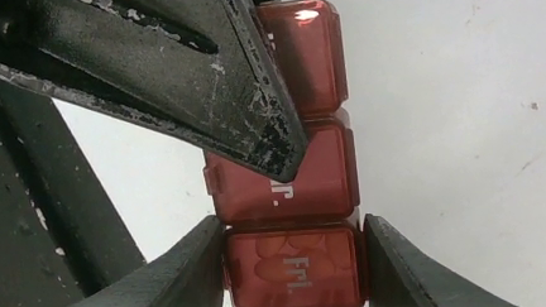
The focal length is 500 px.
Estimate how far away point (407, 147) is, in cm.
29.8
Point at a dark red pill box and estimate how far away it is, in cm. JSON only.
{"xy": [302, 27], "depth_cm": 12.2}
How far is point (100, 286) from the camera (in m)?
0.301
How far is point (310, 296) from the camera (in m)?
0.132
